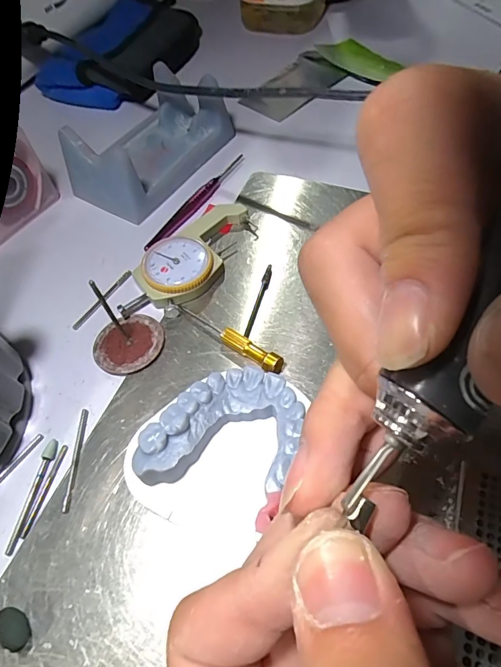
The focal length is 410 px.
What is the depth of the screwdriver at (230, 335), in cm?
19.9
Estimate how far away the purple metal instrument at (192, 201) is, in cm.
25.9
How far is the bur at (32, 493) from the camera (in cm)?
17.0
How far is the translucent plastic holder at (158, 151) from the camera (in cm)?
27.2
